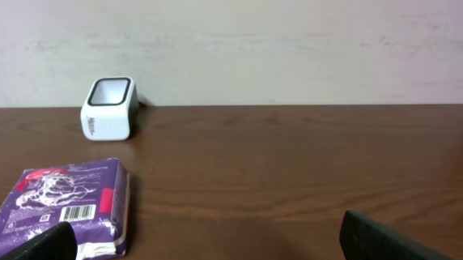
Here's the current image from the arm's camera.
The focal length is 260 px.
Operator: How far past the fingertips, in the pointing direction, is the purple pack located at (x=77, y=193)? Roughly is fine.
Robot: Something like 0.16 m.
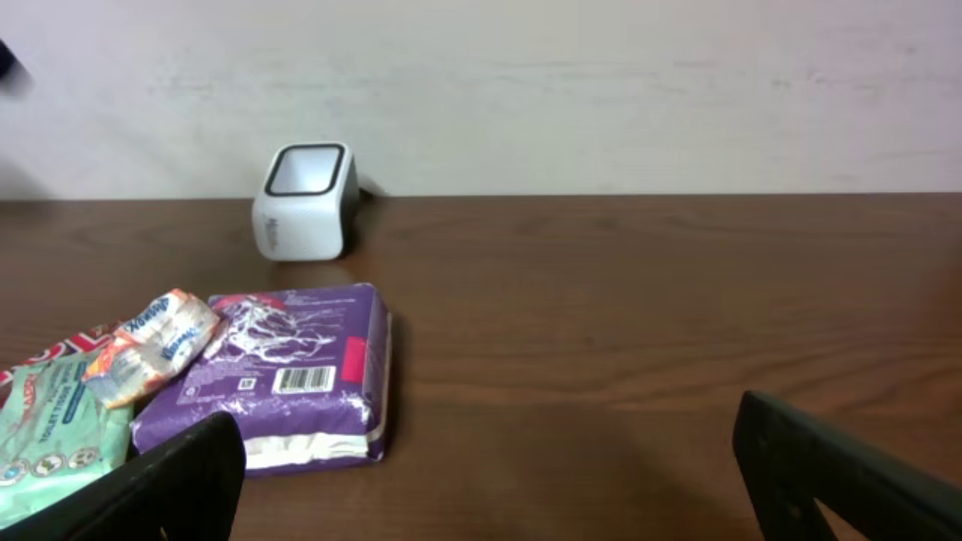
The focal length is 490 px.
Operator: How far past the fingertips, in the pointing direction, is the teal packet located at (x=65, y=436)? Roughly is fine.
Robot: Something like 0.13 m.
